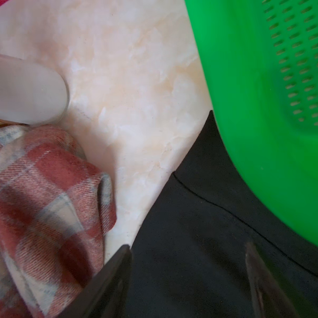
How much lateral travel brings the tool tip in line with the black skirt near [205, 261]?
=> right by 19mm
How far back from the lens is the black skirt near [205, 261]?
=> ~172mm
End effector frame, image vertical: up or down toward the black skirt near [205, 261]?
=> down
